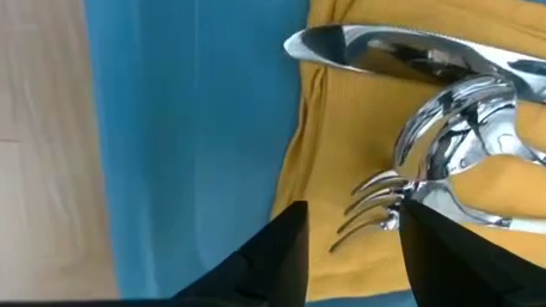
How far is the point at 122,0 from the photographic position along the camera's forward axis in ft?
0.278

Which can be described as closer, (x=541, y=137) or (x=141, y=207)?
(x=141, y=207)

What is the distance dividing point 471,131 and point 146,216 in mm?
96

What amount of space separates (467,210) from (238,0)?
0.105 metres

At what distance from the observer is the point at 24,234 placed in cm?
10.9

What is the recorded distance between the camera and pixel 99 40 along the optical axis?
0.088 metres

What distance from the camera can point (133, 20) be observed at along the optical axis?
8.7cm

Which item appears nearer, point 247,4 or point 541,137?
point 247,4

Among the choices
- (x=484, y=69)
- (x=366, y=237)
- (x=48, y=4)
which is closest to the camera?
(x=48, y=4)

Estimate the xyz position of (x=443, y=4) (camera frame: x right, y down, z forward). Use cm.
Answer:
(4.4, -3.8, 9.4)

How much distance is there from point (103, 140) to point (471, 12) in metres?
0.100

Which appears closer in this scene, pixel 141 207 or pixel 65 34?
pixel 65 34

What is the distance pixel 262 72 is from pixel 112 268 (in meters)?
0.074

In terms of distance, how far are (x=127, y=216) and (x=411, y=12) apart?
0.091 m

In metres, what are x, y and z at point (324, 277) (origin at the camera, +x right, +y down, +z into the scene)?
(0.018, 0.042, 0.131)

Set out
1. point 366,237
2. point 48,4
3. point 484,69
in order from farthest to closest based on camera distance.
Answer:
point 366,237
point 484,69
point 48,4

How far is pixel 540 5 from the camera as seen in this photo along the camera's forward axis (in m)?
0.103

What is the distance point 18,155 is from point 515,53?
0.437 ft

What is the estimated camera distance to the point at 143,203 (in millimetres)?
109

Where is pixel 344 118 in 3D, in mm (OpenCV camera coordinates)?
(20, -10, 106)

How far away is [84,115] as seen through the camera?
97 mm

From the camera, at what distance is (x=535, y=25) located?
104 mm

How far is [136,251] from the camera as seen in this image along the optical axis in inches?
4.48
